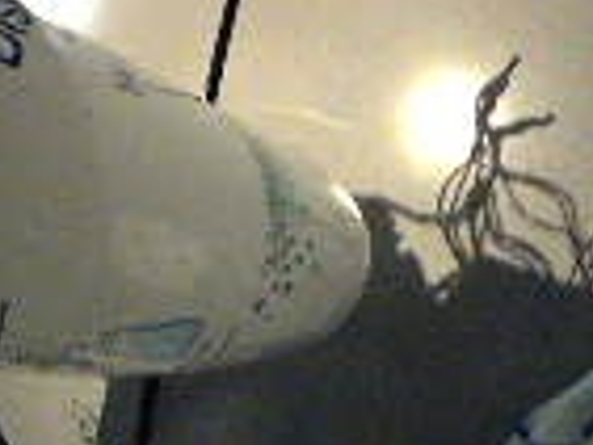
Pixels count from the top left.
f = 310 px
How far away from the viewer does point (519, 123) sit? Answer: Point (519, 123) sits about 10.7 centimeters away.
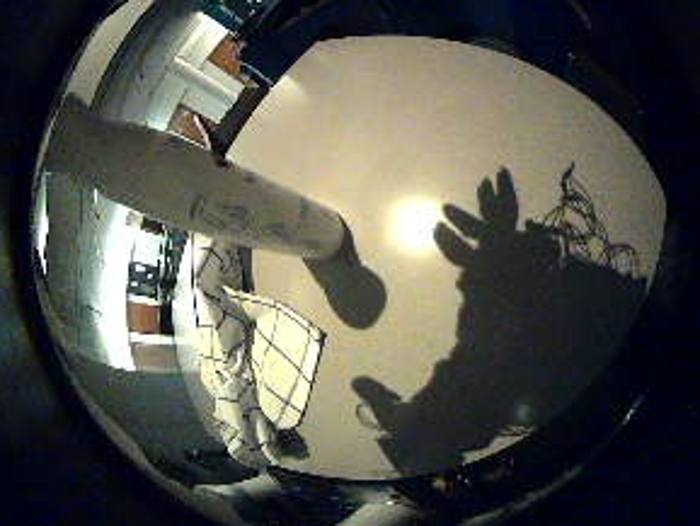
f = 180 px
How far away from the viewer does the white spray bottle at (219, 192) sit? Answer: The white spray bottle at (219, 192) sits about 8.4 centimeters away.
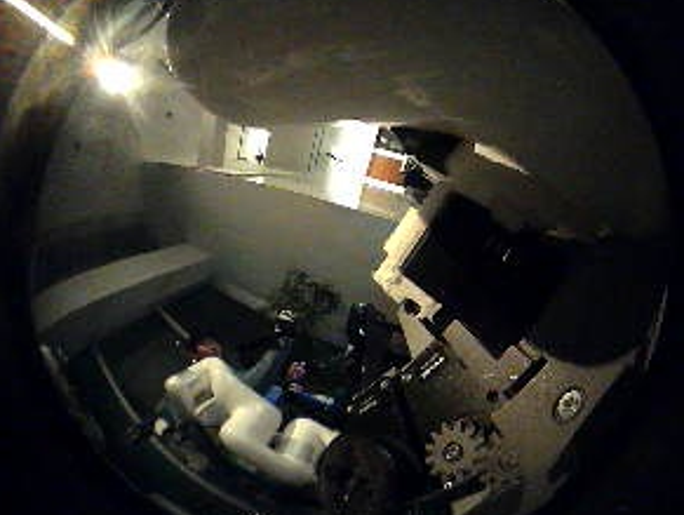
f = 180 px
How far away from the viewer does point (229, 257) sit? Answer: Point (229, 257) sits about 257.2 centimeters away.
